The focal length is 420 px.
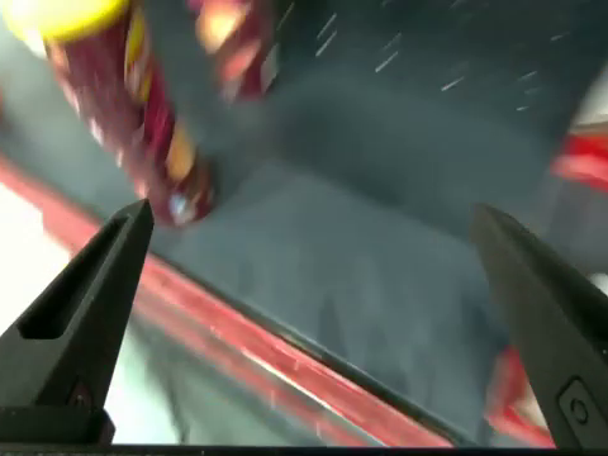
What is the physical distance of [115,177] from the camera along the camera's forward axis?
42.3 cm

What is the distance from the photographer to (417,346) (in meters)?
0.31

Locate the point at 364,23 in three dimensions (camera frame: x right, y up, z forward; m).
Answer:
(0.074, 0.255, 0.518)

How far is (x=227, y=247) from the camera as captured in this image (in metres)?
0.37

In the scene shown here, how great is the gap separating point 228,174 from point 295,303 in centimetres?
15.6

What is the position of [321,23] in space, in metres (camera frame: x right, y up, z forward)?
(0.021, 0.261, 0.527)

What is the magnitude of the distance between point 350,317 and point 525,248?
0.23 m

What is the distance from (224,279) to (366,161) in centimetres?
17.9

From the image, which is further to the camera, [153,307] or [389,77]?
[389,77]

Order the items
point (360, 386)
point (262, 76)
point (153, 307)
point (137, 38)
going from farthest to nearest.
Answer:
point (262, 76)
point (153, 307)
point (360, 386)
point (137, 38)

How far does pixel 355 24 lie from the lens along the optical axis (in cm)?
51.7

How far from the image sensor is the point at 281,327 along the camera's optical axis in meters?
0.33

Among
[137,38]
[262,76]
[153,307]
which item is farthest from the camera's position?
[262,76]

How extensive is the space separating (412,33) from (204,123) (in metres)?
0.27

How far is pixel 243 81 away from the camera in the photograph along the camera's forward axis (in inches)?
17.89

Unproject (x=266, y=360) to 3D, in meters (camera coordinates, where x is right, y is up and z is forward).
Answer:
(-0.030, -0.106, 0.331)

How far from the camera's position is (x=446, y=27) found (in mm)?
499

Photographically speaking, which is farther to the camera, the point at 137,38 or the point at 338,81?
the point at 338,81

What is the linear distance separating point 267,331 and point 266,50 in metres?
0.29

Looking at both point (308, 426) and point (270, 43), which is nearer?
point (308, 426)

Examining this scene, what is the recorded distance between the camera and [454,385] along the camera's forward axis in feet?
0.97

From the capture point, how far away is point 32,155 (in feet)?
1.48

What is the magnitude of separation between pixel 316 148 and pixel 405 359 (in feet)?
0.72
